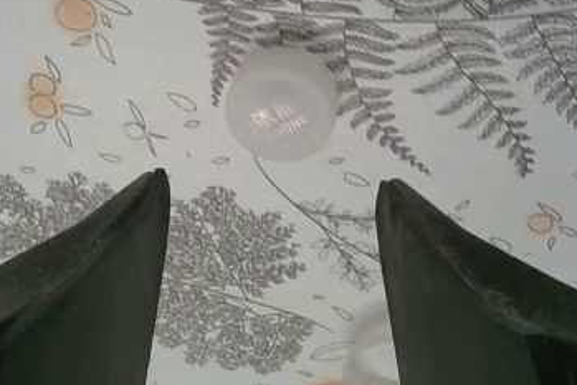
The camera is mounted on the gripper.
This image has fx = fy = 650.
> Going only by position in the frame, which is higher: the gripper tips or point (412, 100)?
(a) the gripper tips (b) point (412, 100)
b
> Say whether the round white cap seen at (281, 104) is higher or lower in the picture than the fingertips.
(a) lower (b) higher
b
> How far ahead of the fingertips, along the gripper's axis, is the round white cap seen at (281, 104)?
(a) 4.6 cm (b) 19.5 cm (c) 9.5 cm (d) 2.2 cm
a
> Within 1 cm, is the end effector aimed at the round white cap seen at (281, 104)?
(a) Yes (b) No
b
